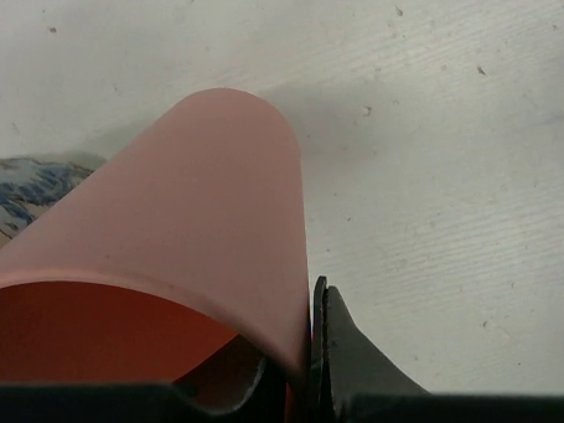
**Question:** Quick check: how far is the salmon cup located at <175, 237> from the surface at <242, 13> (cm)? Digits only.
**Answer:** 17.9

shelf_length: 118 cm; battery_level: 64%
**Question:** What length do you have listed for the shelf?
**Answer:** 118 cm

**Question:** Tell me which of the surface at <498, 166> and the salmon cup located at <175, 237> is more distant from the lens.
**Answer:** surface at <498, 166>

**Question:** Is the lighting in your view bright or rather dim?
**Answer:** Rather dim

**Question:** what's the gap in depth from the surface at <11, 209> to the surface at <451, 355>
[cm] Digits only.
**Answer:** 9.0

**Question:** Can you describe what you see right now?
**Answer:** A pink cup with a reddish inside is at the dark gripper, above a pale, speckled surface, with part of a blue and beige patterned item at the left edge.

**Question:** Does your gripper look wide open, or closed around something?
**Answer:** Closed around something

